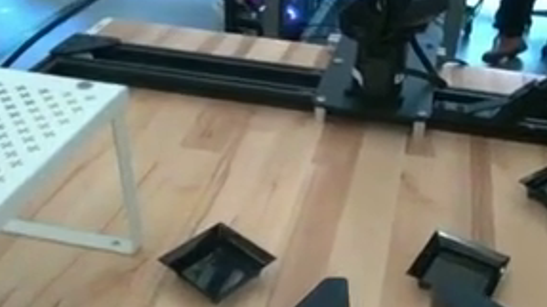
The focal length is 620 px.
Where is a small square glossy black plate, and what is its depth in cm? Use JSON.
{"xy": [454, 260], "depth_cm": 48.2}
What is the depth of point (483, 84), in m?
0.756
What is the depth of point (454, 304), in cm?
9.4
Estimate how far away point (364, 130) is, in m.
0.658
